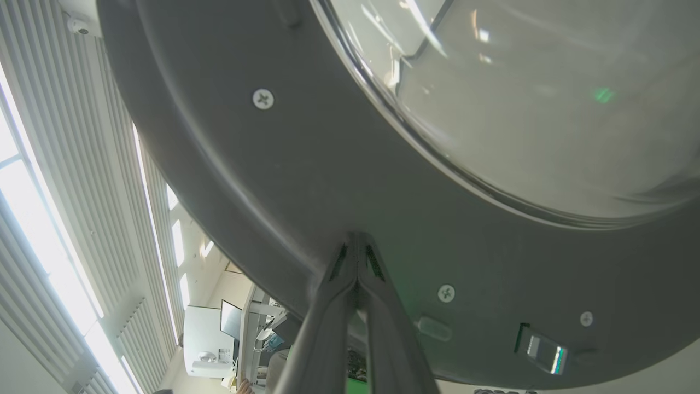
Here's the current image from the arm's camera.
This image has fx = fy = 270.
(1) Check whether the distance from the camera to point <322, 185> exceeds 26cm. Write 1 for yes and 0 for no.
Solution: 0
(2) Quick one: depth of point <457, 262> (centimetres)?
Solution: 12.2
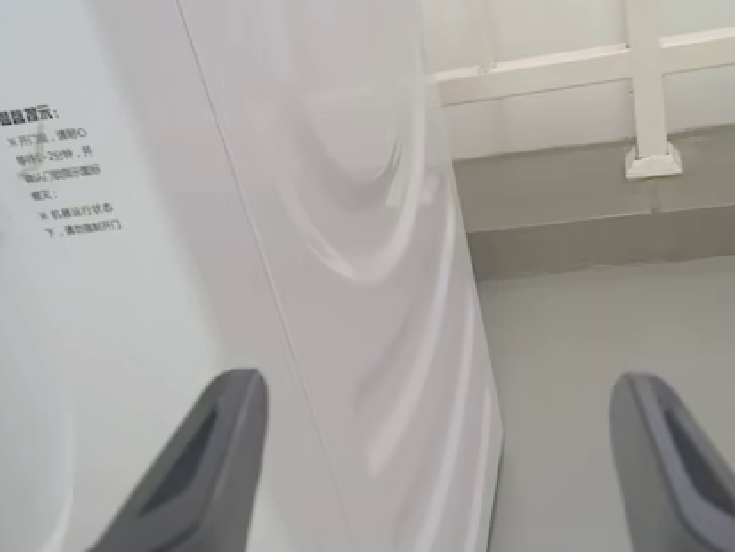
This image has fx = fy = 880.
(3) Check whether the distance from the camera to point <723, 59> exceeds 200cm. Write 1 for yes and 0 for no.
Solution: 0
(4) Quick one: depth of point <392, 479> (centimetres)?
Solution: 49.7
